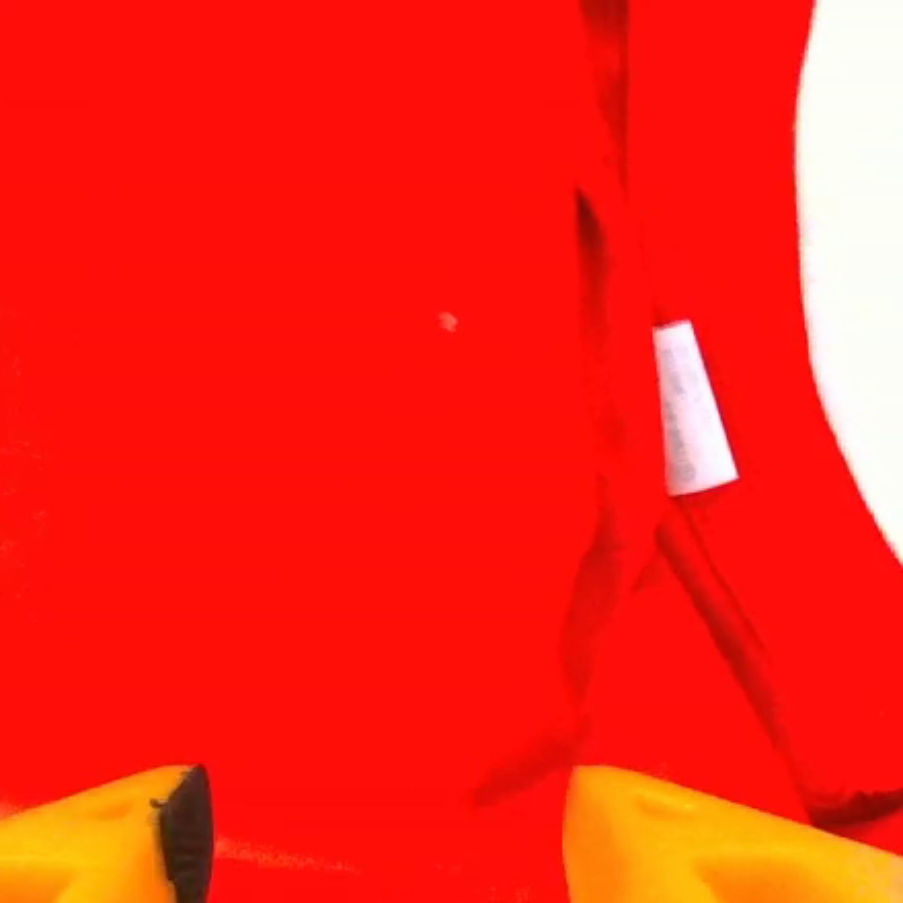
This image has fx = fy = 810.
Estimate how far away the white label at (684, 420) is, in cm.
12.7
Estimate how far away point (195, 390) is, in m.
0.140
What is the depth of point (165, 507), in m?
0.143
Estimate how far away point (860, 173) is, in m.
0.123
